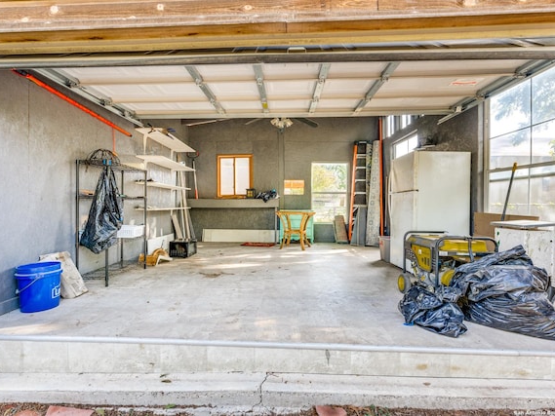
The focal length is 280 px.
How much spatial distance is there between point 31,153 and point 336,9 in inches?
123

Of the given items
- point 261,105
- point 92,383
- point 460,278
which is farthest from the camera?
point 261,105

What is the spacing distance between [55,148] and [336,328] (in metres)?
3.46

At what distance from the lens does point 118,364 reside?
78.8 inches

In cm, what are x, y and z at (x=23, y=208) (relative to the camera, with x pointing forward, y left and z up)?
(279, 244, 0)

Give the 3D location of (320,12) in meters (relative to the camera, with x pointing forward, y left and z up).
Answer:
(1.40, -0.21, 0.97)

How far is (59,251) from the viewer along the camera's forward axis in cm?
326

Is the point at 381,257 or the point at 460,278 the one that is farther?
the point at 381,257

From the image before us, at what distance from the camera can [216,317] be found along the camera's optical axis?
2.44 m

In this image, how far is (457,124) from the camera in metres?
4.14

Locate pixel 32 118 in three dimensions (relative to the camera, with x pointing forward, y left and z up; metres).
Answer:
(2.88, 2.43, 0.89)

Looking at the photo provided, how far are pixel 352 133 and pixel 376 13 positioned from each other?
253 inches

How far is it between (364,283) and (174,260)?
332 cm

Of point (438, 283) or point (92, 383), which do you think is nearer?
point (92, 383)

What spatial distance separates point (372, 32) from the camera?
1.56 metres

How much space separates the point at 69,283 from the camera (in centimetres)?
298

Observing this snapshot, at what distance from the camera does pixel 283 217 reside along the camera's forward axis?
21.5 feet

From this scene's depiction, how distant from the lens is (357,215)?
7151mm

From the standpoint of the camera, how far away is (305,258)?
5.21 meters

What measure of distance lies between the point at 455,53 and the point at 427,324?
195 cm

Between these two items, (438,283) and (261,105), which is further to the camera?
(261,105)

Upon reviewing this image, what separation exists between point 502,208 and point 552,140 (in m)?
0.96

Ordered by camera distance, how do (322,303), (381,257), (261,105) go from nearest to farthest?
(322,303)
(261,105)
(381,257)
